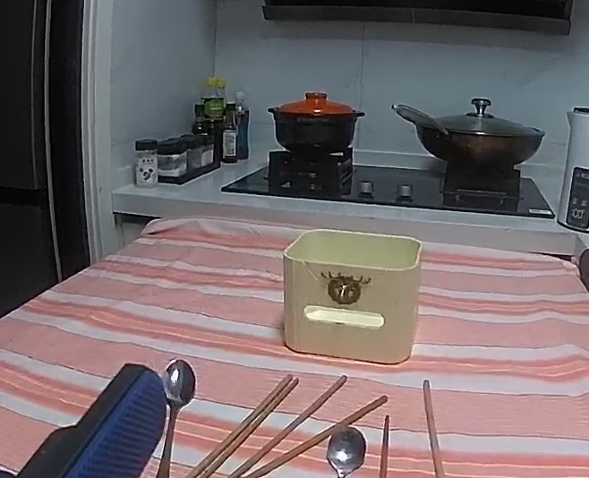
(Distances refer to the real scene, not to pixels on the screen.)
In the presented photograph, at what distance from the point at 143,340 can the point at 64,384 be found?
0.453ft

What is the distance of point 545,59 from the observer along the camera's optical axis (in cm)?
140.5

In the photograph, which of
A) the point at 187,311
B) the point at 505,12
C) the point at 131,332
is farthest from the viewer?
the point at 505,12

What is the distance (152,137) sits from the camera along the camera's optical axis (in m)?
1.403

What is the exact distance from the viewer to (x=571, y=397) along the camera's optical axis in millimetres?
545

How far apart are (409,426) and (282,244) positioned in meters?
0.584

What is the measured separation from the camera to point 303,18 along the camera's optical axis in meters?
1.581

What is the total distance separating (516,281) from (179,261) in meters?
0.594

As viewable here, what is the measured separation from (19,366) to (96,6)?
0.813 m

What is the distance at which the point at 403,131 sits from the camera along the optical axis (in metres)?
1.597

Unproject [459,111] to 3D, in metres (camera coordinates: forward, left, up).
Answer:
(1.527, -0.477, 0.373)

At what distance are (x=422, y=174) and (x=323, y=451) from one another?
1088 millimetres

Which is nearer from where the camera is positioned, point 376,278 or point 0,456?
point 0,456

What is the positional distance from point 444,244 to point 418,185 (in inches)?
12.31

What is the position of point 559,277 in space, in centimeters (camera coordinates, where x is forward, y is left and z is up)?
(88.4, -45.8, -7.2)

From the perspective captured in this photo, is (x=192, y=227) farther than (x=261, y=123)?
No

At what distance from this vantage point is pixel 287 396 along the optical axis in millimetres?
590

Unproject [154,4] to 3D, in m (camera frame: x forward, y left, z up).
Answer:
(1.306, 0.381, 0.591)

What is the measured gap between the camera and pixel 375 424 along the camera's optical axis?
0.540 meters

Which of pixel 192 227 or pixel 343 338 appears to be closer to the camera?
pixel 343 338

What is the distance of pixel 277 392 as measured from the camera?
59.5cm

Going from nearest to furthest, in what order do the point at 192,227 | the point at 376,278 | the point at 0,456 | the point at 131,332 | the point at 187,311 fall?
the point at 0,456, the point at 376,278, the point at 131,332, the point at 187,311, the point at 192,227

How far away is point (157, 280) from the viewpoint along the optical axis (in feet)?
2.961
